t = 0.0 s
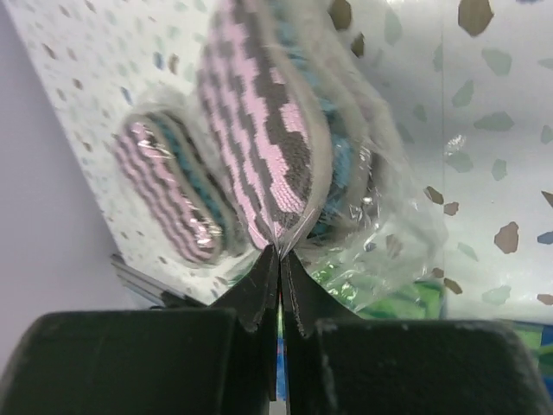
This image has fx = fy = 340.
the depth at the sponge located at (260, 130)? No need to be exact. about 0.14 m
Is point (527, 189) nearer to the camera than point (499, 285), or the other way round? point (527, 189)
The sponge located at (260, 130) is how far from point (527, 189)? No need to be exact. about 0.14 m
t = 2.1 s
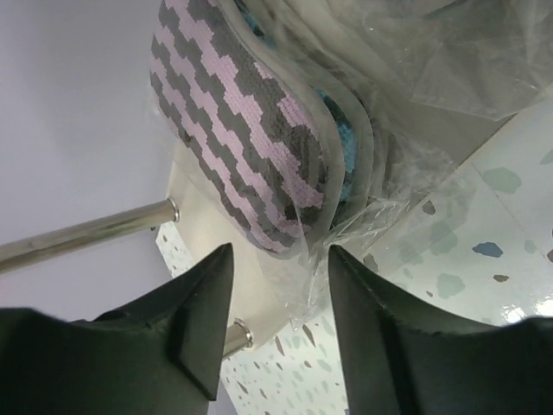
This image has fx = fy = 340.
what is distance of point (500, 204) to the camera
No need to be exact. about 0.19 m
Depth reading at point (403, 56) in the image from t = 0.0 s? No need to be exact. about 0.18 m
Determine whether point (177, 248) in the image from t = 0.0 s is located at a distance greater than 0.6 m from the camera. no
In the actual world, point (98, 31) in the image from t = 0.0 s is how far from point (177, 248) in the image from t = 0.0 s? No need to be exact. about 0.25 m
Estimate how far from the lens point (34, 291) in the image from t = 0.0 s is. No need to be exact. about 0.60 m
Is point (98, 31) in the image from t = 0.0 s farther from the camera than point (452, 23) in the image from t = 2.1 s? yes
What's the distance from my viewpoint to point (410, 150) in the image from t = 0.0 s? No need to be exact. about 0.20 m
